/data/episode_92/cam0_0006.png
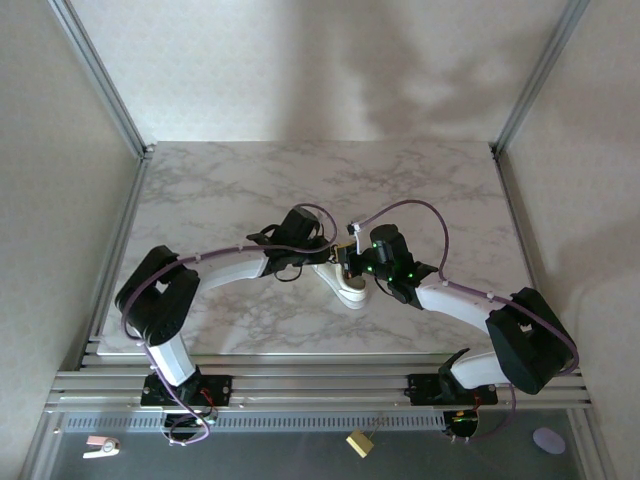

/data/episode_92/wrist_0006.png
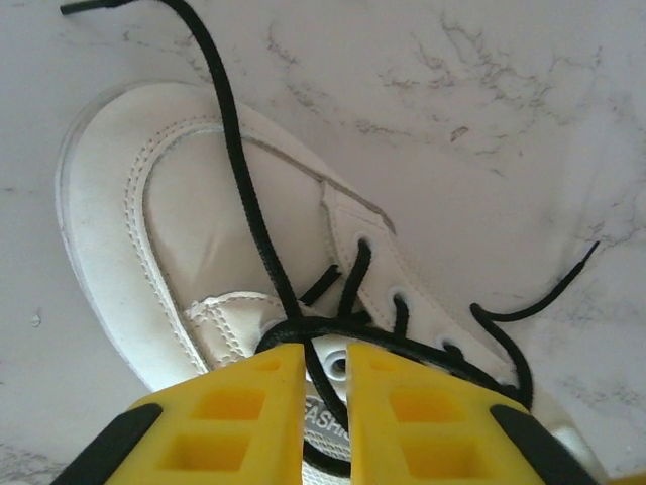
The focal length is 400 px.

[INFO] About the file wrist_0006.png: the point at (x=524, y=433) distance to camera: 2.2 inches
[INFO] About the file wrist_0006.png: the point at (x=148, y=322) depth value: 4.1 inches
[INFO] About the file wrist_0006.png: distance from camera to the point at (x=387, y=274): 4.5 inches
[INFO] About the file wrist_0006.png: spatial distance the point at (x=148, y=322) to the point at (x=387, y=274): 2.6 inches
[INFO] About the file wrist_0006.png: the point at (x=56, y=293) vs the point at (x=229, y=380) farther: the point at (x=56, y=293)
